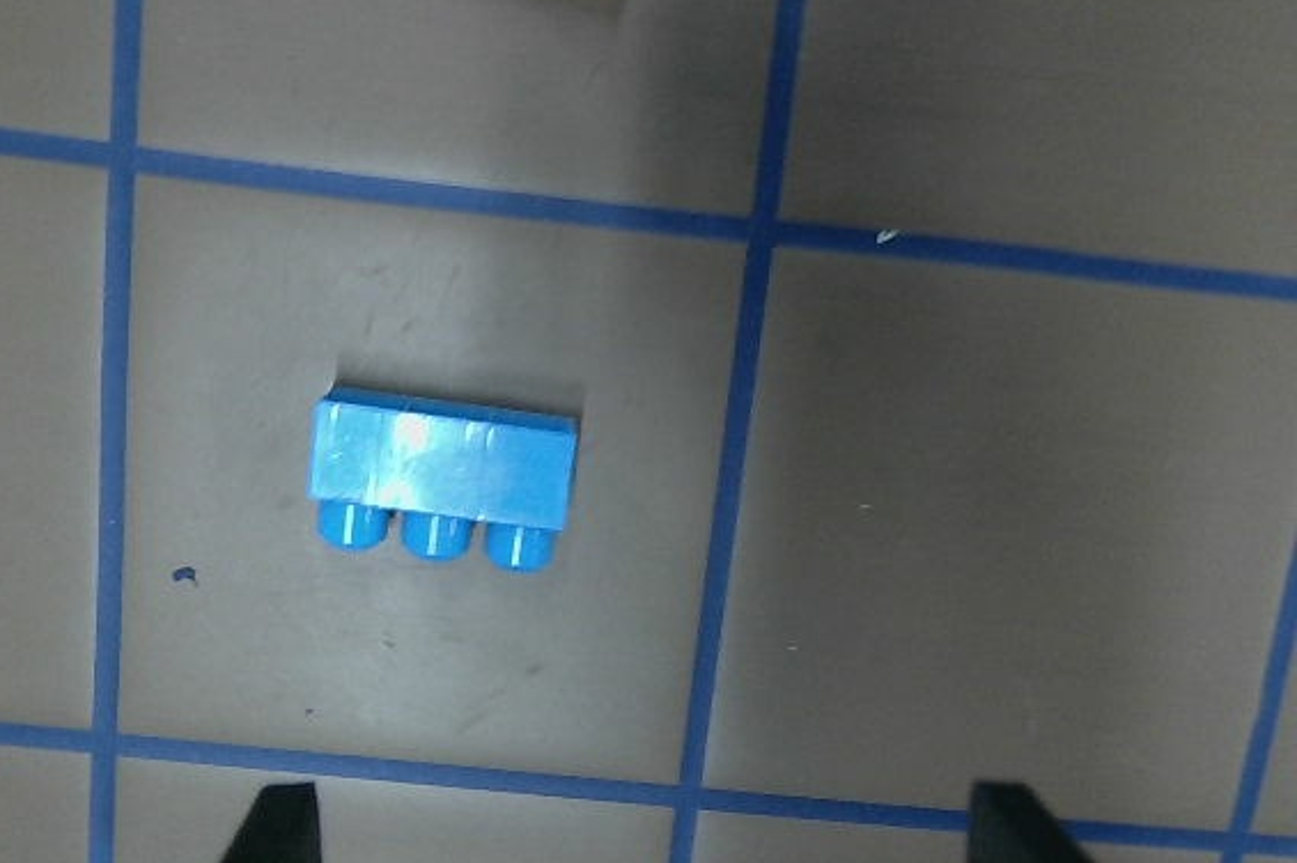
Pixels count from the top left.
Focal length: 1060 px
Q1. If the gripper is at the image centre, which way, left or right, must it move in the image to get away from the blue block at pixel column 453, row 464?
A1. right

Q2. Were the blue block at pixel column 453, row 464 exchanged with an item placed at the very middle of the picture, in which direction, right or left, would the item be carried?
A2. left

